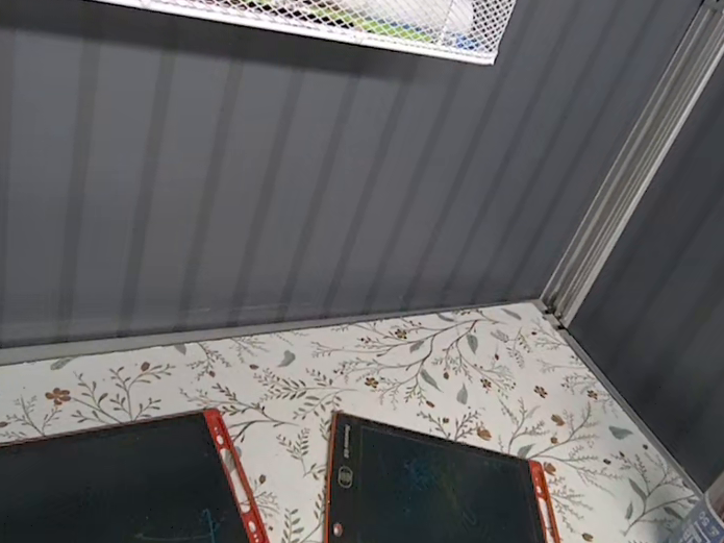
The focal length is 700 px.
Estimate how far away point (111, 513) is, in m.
0.531
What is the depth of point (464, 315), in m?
0.882
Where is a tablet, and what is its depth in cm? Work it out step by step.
Location: (437, 507)
Edge pixels: (327, 481), (556, 532)
Size in pixels = √((556 − 327)² + (532 − 481)²) = 235 px
Real size ≈ 22.2 cm
Distance from the camera = focal length × real size / size in pixels = 700 × 22.2 / 235 = 66.1 cm
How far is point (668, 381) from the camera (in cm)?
87.1
